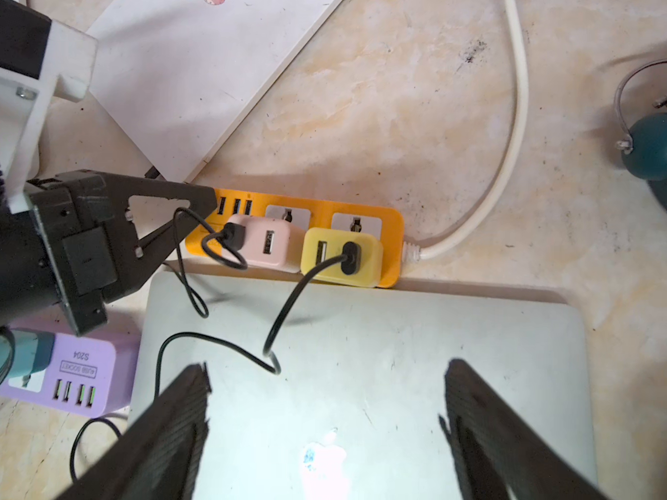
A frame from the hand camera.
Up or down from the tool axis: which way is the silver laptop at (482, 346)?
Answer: down
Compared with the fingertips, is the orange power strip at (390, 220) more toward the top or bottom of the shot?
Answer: top
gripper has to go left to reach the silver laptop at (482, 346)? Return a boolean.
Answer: false
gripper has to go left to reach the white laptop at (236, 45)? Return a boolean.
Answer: true
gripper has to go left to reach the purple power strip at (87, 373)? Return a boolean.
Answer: true
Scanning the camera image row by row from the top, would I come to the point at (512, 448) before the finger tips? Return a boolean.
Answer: false
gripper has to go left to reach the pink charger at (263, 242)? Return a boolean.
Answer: true
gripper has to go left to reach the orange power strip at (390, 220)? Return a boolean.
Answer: false
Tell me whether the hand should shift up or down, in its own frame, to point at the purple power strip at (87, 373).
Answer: down
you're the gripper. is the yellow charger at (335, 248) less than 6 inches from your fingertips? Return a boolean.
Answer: true
